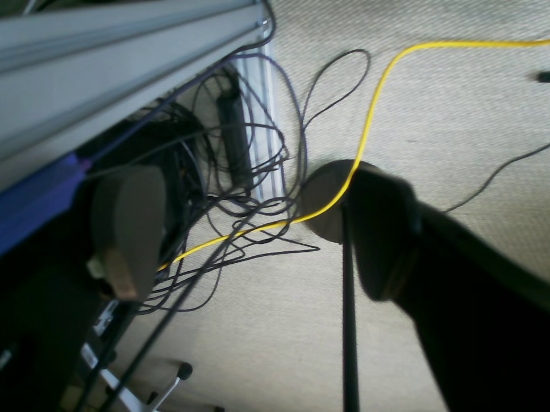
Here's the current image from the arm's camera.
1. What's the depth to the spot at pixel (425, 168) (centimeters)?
66.1 centimeters
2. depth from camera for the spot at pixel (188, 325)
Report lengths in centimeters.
116.7 centimeters
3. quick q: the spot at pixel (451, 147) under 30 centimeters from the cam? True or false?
false
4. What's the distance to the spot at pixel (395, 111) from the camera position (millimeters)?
603 millimeters
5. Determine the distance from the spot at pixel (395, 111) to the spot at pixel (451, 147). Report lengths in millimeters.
133 millimeters
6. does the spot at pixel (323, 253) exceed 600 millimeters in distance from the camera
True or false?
true
